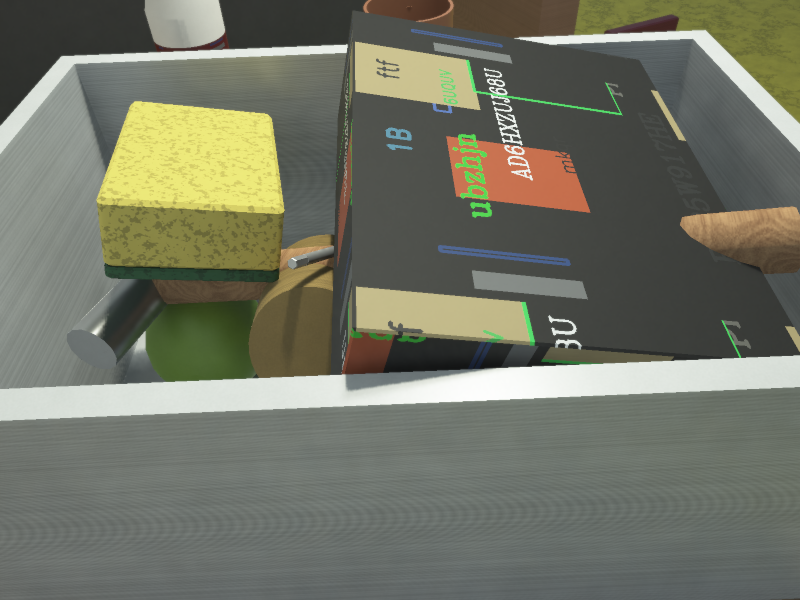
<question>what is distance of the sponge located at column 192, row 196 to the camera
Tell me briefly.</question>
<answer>0.260 m or so.</answer>
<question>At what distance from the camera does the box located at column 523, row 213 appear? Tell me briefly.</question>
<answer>Close to 0.223 m.</answer>
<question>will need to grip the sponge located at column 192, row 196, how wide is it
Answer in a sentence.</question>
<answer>It measures about 0.073 m.</answer>
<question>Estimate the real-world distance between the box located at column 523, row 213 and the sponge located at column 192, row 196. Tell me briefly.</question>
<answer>Estimated: 0.138 m.</answer>
